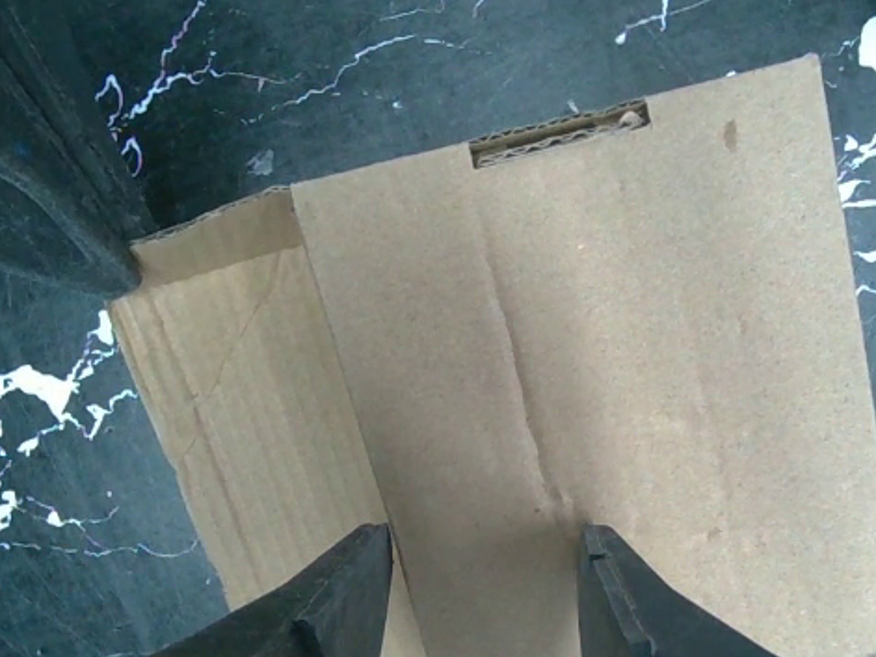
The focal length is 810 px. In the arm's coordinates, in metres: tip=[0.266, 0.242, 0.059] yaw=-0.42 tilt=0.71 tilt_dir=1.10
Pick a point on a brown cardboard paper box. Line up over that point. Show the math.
Brown cardboard paper box: pixel (493, 354)
Where the gripper would land: (478, 542)
Error right in the picture ≈ 0.003 m
Error up in the picture ≈ 0.035 m
Picture right, in the arm's axes = (cos(yaw), sin(yaw)) = (cos(-0.42), sin(-0.42)) = (0.913, -0.408)
Picture up, in the arm's axes = (-sin(yaw), cos(yaw)) = (0.408, 0.913)
Move = error right × picture right + error up × picture up = 0.003 × (0.913, -0.408) + 0.035 × (0.408, 0.913) = (0.017, 0.031) m
New position = tip + move = (0.266, 0.242) + (0.017, 0.031) = (0.283, 0.273) m
Length of the move = √(0.017² + 0.031²) = 0.035 m
Already lined up (within 0.02 m)? 0.035 ≥ 0.02, so no
